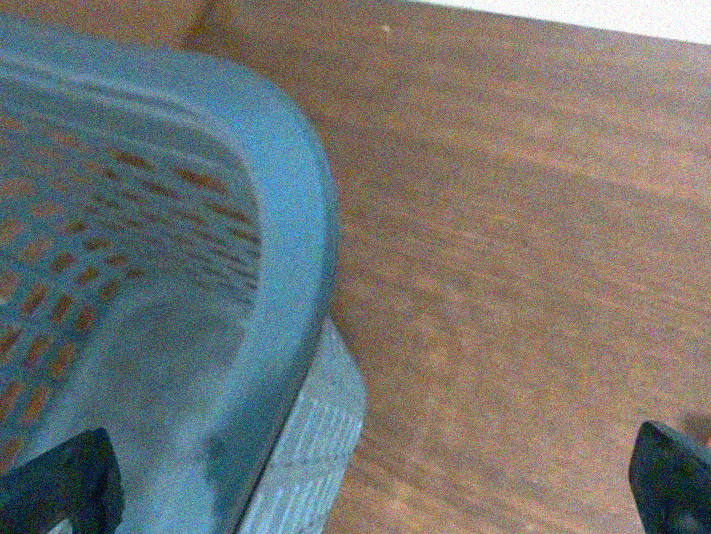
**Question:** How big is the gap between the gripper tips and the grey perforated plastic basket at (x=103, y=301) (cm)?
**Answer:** 37.4 cm, roughly.

